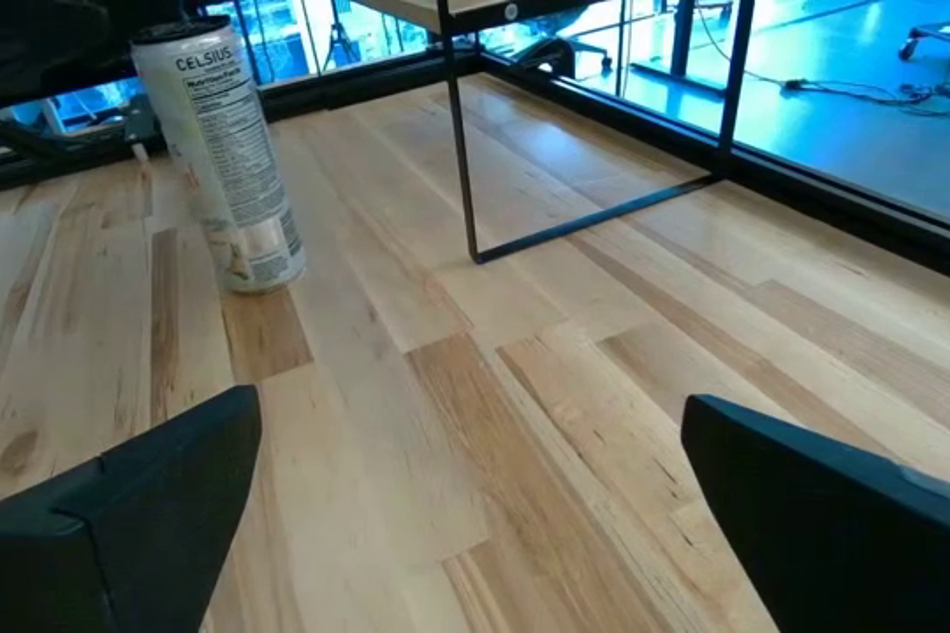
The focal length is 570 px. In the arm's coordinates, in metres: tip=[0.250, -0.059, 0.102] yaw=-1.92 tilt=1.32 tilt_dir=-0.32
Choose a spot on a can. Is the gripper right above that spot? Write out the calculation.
Can: pixel (224, 159)
Spot straight below the gripper: below the picture
Offset right in the picture ≈ -0.129 m
Offset up in the picture ≈ 0.233 m
Picture right, in the arm's axes = (cos(yaw), sin(yaw)) = (cos(-1.92), sin(-1.92)) = (-0.342, -0.940)
Picture up, in the arm's axes = (-sin(yaw), cos(yaw)) = (0.940, -0.342)
Move = offset right × picture right + offset up × picture up = -0.129 × (-0.342, -0.940) + 0.233 × (0.940, -0.342) = (0.263, 0.042) m
Target = tip + move = (0.250, -0.059) + (0.263, 0.042) = (0.513, -0.017) m
Distance to move = √(0.263² + 0.042²) = 0.266 m
Lined up (within 0.02 m)? 0.266 ≥ 0.02, so no
